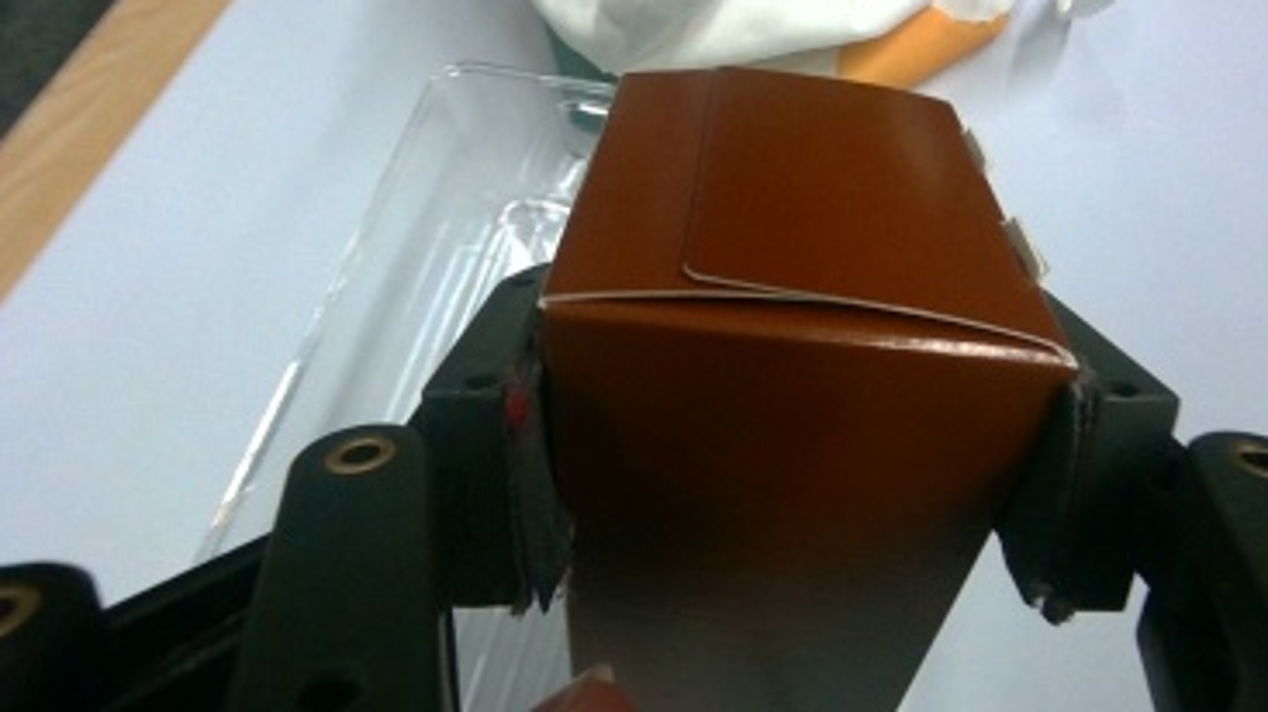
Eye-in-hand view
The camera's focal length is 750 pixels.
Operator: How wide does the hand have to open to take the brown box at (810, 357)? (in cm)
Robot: About 5.3 cm.
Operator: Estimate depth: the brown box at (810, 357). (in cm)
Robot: About 7.6 cm.
